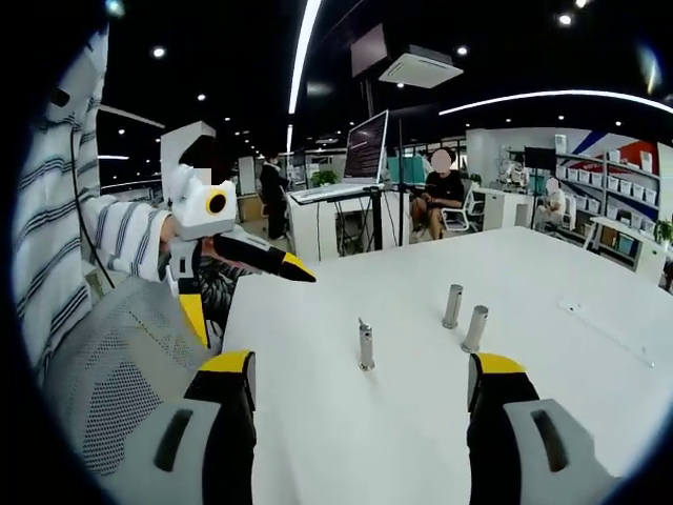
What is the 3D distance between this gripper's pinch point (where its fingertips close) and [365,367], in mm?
143

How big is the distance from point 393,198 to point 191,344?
2079 mm

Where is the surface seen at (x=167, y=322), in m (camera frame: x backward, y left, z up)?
(-0.213, 0.246, -0.088)

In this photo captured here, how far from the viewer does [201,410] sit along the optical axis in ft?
0.225

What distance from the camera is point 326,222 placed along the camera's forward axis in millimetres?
2017

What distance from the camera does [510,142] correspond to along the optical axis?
3.796 m

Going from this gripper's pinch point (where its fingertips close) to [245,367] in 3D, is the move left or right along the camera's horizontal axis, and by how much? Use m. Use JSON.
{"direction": "left", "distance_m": 0.070}

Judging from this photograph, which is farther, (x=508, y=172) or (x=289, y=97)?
(x=508, y=172)

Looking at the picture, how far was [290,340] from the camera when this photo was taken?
11.90 inches

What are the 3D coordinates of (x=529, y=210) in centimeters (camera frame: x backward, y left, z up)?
(-279.1, -299.4, 77.8)

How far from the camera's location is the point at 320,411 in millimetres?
189

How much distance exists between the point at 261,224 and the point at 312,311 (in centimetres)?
457.5

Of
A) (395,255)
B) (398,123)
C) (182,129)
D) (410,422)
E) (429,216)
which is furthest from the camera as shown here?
(182,129)

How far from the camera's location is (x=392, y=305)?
37.4 centimetres

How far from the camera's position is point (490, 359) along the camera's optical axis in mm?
120

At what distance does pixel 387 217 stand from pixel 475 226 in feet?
6.273

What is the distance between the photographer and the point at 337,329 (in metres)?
0.323

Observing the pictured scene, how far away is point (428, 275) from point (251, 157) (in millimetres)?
5296

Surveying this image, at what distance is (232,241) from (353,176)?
0.660m

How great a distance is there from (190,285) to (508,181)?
4.997 meters

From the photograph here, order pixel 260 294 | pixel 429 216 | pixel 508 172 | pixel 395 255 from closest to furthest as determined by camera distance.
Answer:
pixel 260 294, pixel 395 255, pixel 429 216, pixel 508 172

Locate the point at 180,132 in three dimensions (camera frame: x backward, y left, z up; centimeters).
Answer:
(-262.1, 308.4, 225.9)

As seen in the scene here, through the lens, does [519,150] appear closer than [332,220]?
No

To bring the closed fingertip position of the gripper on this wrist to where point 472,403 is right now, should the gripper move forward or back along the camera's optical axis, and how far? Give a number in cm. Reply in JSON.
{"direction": "back", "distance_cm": 2.5}

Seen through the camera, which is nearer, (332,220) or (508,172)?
(332,220)

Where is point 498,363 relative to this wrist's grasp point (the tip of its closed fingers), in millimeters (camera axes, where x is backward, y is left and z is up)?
(14, -95, -9)

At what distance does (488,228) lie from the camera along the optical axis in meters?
2.942
